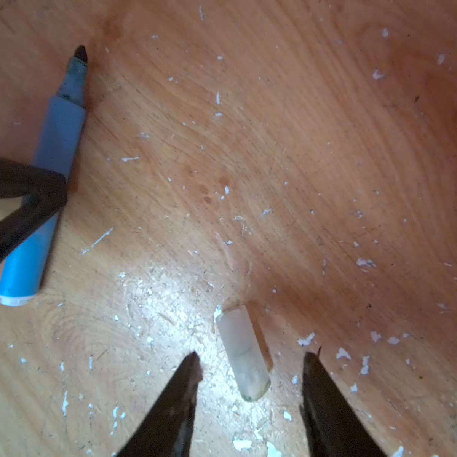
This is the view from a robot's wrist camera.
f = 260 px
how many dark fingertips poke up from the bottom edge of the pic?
Two dark fingertips poke up from the bottom edge.

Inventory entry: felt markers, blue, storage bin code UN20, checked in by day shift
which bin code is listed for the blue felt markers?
The blue felt markers are listed under bin code UN20.

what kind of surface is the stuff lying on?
It's lying on a brown wood-grain surface with lots of small pale chips and marks.

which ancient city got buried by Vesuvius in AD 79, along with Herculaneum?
Pompeii

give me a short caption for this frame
An uncapped blue marker lies near a small, pale translucent piece.

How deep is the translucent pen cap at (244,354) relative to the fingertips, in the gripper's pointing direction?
23 millimeters

